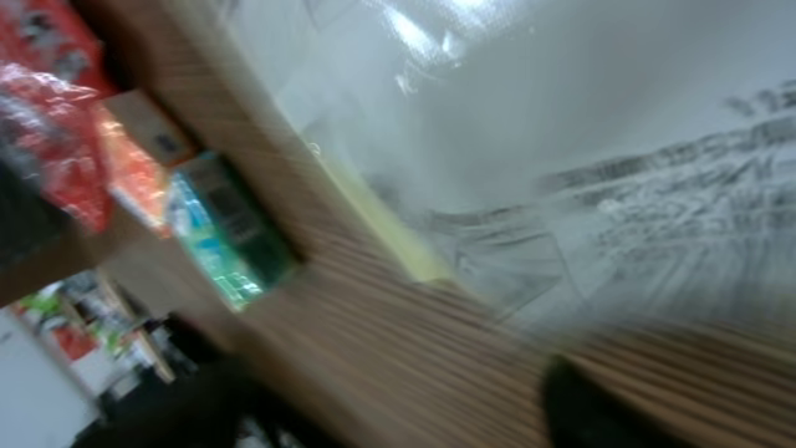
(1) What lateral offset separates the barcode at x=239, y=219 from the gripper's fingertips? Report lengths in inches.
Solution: 3.0 inches to the left.
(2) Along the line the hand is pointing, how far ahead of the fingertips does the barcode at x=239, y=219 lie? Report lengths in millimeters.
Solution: ~107 millimeters.
